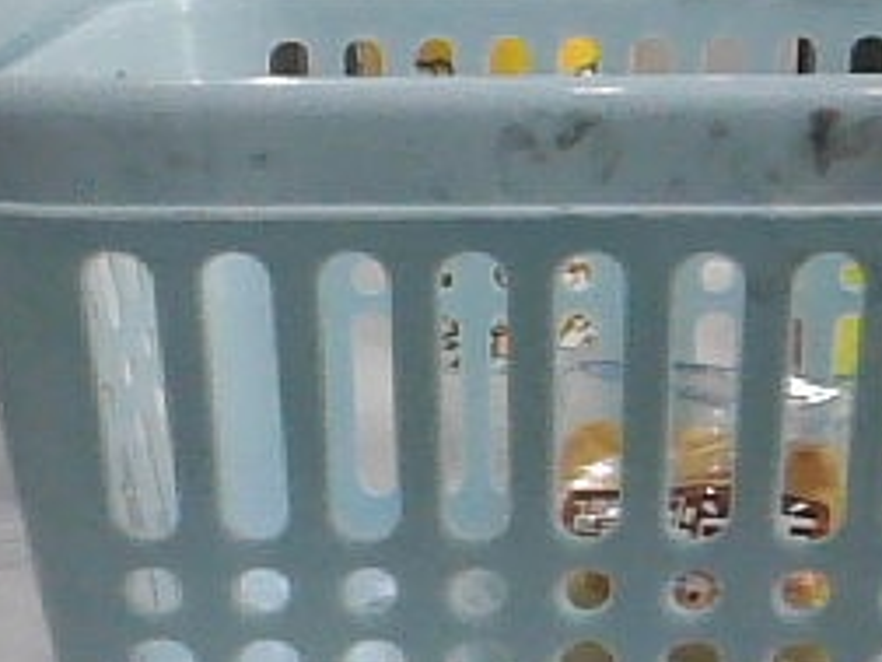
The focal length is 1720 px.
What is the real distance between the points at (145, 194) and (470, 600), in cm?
9.5
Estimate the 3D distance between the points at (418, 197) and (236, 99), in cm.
2.9
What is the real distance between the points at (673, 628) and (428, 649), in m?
0.044
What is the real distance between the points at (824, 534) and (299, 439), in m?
0.091
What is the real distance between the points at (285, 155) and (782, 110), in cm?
7.1
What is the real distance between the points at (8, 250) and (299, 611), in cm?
7.9
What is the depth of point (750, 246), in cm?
27.2
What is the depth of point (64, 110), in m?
0.246
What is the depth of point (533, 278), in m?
0.276
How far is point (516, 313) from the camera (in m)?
0.279
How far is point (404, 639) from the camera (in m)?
0.307
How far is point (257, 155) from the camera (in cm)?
24.8
